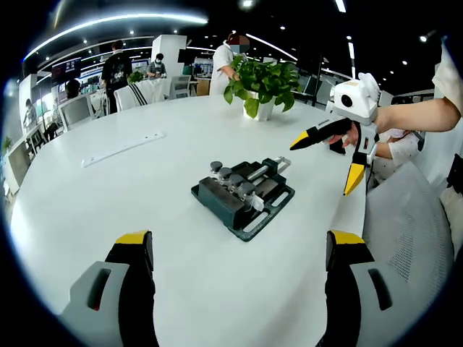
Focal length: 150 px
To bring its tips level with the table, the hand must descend 0.09 metres.
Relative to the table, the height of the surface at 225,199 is 0.04 metres.
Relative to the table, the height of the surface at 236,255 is 0.00 metres.
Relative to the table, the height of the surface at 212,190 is 0.04 metres.
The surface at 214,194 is 0.04 metres above the table.
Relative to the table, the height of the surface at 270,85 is 0.18 metres.
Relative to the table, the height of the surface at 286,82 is 0.21 metres.
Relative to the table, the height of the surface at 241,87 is 0.15 metres.
